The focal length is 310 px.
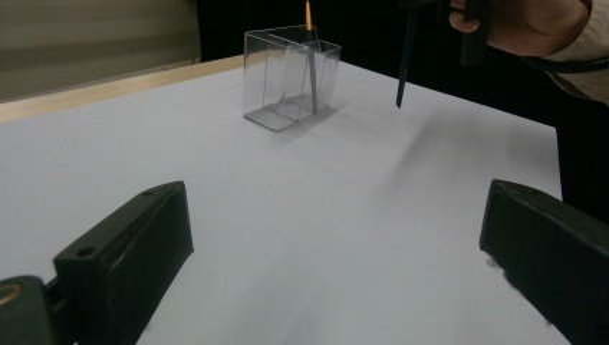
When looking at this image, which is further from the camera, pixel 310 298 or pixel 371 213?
pixel 371 213

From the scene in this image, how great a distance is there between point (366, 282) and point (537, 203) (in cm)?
16.6

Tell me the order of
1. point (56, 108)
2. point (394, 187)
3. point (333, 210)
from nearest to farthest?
point (333, 210), point (394, 187), point (56, 108)

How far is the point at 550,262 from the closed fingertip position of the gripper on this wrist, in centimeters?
6.6

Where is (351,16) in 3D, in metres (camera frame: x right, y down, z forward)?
(0.157, -0.535, 1.061)

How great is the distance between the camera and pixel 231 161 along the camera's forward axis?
0.311 meters

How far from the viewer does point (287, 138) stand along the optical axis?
14.35 inches

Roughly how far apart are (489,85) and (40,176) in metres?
0.951

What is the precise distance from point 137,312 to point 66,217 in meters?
0.207

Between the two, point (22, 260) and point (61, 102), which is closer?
point (22, 260)

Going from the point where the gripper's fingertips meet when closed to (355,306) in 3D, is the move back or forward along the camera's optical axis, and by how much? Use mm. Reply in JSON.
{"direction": "forward", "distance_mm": 86}

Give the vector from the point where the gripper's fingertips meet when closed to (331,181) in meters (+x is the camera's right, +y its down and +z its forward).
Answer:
(0.016, 0.001, 0.194)

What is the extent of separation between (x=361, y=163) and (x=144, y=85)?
14.09 inches

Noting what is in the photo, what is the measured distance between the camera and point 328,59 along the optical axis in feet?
1.291

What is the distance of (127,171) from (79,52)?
1378 mm

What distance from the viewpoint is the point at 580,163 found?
0.761 meters

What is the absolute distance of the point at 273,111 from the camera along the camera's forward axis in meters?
0.362

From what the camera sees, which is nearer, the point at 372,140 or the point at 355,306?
the point at 355,306

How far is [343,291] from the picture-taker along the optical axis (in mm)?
208

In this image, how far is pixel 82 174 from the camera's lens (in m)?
0.262

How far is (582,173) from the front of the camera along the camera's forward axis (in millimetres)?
767

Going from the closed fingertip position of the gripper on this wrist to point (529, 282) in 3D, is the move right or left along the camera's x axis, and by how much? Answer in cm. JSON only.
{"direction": "right", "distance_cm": 3.8}

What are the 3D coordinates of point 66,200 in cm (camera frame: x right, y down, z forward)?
(-18.2, 2.1, 23.6)

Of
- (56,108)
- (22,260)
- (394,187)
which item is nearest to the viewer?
(22,260)

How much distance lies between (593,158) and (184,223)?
3.223ft

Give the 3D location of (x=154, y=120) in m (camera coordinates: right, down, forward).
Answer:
(-0.172, -0.060, 0.354)

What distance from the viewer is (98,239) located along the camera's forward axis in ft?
0.199
